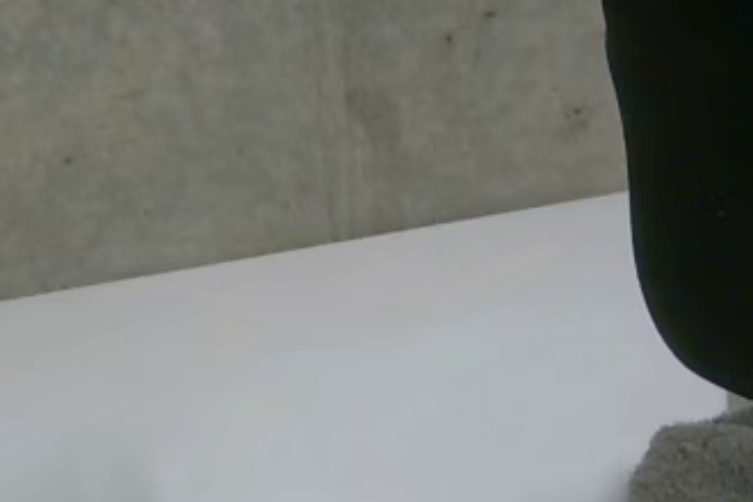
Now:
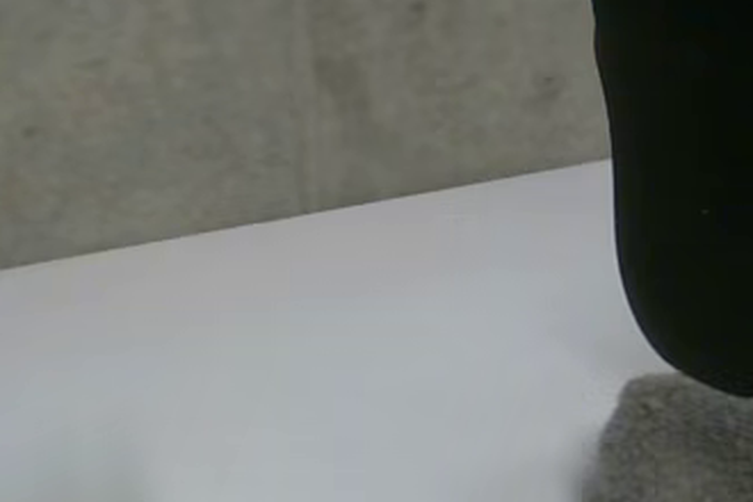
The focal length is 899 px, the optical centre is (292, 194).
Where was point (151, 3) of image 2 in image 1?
[188, 36]
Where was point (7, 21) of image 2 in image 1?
[50, 54]
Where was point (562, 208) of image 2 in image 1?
[594, 238]
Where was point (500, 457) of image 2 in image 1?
[530, 491]
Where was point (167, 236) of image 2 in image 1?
[201, 262]
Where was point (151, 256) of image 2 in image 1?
[186, 283]
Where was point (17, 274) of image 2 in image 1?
[55, 299]
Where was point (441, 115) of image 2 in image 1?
[471, 145]
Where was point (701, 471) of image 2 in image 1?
out of view
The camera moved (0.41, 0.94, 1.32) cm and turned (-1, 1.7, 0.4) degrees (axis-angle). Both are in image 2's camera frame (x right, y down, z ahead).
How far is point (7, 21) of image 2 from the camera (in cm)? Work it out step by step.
In image 1: (50, 54)
Lens distortion: small
Corrected for the turn = (50, 54) rotated by (1, -1.7, -0.4) degrees = (19, 38)
Shift in y = 38 - 21 = 17 px
Pixels from centre = 38 - 194 = -156 px
Depth = (focal length · move down - pixels from centre · move ahead) / shift = (899 · 0.94 - (-156) · 1.32) / 17 = (845.06 - (-205.92)) / 17 = 1050.98 / 17 = 61.8 cm
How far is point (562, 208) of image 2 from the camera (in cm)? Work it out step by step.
In image 1: (594, 238)
Lens distortion: small
Corrected for the turn = (594, 238) rotated by (1, -1.7, -0.4) degrees = (565, 220)
Shift in y = 220 - 208 = 12 px
Pixels from centre = 220 - 194 = 26 px
Depth = (focal length · move down - pixels from centre · move ahead) / shift = (899 · 0.94 - 26 · 1.32) / 12 = (845.06 - 34.32) / 12 = 810.74 / 12 = 67.6 cm
